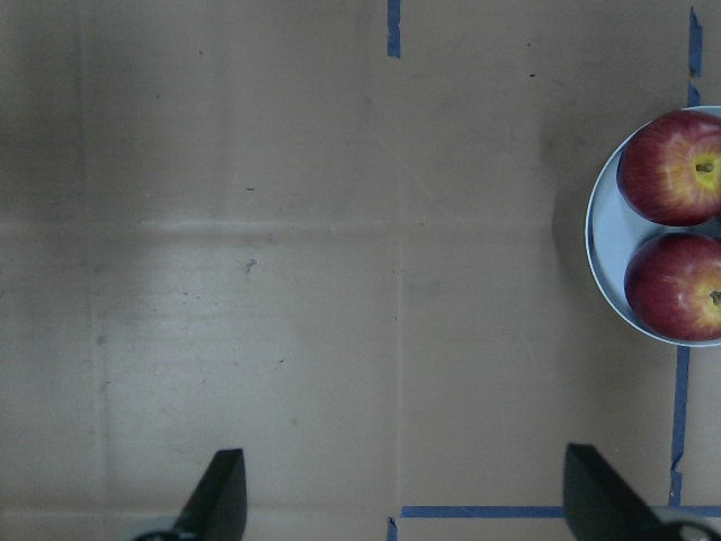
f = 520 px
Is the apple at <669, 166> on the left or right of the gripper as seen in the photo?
Right.
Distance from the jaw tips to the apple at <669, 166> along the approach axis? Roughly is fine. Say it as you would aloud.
Nineteen centimetres.
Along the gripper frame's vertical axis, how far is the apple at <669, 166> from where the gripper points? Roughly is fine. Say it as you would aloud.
Up: eleven centimetres.
